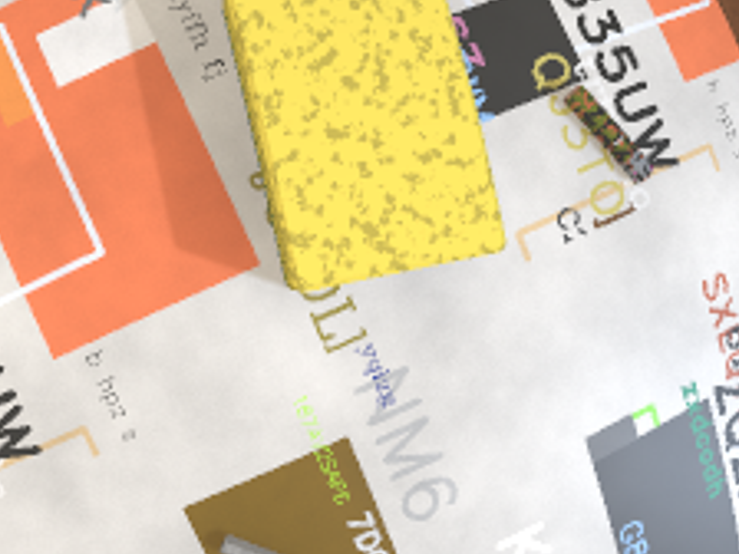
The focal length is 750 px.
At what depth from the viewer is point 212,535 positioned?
266 mm

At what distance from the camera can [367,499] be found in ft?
0.907

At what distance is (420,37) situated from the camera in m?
0.240

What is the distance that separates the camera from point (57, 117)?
0.256 meters

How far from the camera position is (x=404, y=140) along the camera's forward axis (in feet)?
0.782

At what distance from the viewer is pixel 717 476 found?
30.5 centimetres

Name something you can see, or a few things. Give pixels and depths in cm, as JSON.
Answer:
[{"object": "battery", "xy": [608, 133], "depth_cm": 28.4}, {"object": "sponge", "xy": [361, 113], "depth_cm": 23.6}]
